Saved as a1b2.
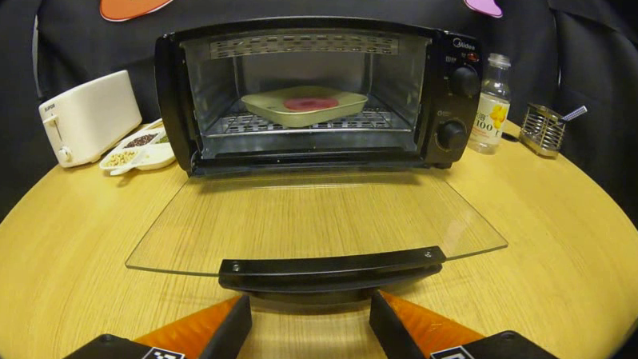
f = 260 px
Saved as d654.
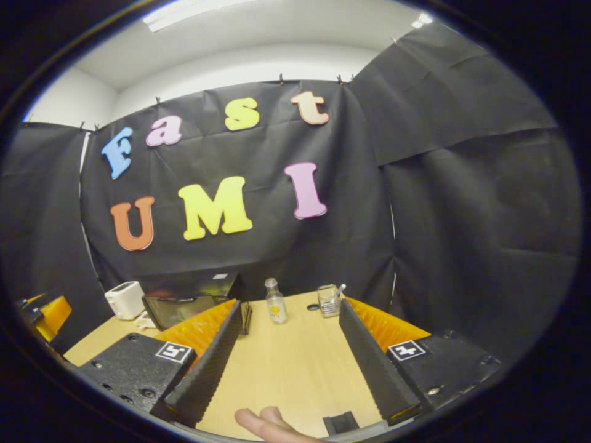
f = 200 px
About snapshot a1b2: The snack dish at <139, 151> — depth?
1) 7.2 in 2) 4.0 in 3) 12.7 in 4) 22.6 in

3)

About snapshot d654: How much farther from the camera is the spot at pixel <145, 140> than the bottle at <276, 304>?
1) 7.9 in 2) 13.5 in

1)

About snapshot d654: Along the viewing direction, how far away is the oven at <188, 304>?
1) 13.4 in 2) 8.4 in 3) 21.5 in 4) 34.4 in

3)

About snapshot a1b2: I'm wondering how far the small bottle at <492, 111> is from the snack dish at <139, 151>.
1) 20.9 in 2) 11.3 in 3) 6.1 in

1)

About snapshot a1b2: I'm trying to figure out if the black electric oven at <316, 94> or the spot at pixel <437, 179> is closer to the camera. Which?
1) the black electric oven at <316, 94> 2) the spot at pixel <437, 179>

2)

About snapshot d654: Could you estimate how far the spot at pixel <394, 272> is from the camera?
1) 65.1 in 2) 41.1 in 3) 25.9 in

2)

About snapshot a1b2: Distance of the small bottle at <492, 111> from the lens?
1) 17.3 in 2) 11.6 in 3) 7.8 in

2)

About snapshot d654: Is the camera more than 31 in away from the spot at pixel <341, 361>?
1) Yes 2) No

2)

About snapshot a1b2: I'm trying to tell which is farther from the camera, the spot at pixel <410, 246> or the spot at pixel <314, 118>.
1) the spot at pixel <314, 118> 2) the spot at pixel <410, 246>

1)

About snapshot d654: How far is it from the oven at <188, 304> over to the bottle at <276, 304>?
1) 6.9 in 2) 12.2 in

2)

